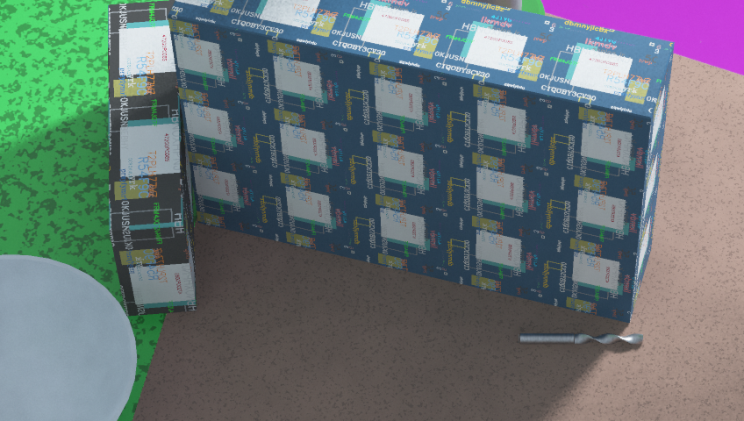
Operator: At what distance from the camera does the spot at <625, 192> appear?
(1) 2.65 metres
(2) 0.29 metres
(3) 1.26 metres
(4) 0.60 metres
Robot: 3
Operator: Depth reading at the spot at <678, 126>?
(1) 2.13 metres
(2) 0.98 metres
(3) 1.45 metres
Robot: 3
Operator: Along the viewing direction, how far away is the spot at <531, 69>?
(1) 4.28 metres
(2) 2.82 metres
(3) 1.23 metres
(4) 1.86 metres
Robot: 3
Operator: In this image, which is closer: the spot at <618, 24> or the spot at <737, 120>?
(1) the spot at <618, 24>
(2) the spot at <737, 120>
Robot: 2
Operator: What is the true 3D distance from the spot at <678, 126> to the spot at <439, 184>?
(1) 0.11 metres
(2) 0.40 metres
(3) 0.21 metres
(4) 0.06 metres
Robot: 3
Operator: Quick check: how far is the spot at <531, 69> from the box located at <148, 164>?
(1) 0.24 metres
(2) 0.44 metres
Robot: 1
Operator: I want to know how far the spot at <224, 223> is from the spot at <625, 192>.
(1) 0.27 metres
(2) 0.56 metres
Robot: 1
Operator: Camera distance of the spot at <224, 223>?
(1) 1.40 metres
(2) 4.42 metres
(3) 2.49 metres
Robot: 1
